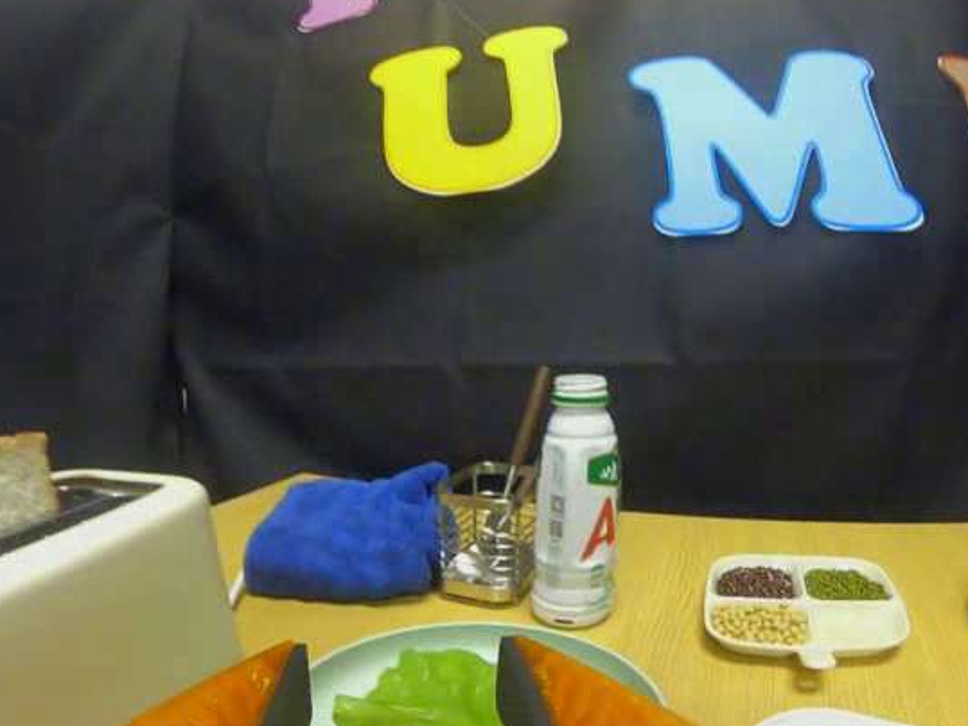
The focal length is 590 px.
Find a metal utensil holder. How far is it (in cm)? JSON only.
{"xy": [489, 531], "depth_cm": 45.0}
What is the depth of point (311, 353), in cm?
92.7
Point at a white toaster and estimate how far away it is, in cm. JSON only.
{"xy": [4, 628], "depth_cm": 15.4}
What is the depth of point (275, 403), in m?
0.982
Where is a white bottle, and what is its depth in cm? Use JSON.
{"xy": [575, 504], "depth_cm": 37.9}
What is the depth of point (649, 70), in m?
0.602
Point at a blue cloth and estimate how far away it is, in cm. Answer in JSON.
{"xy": [347, 534], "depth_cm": 47.7}
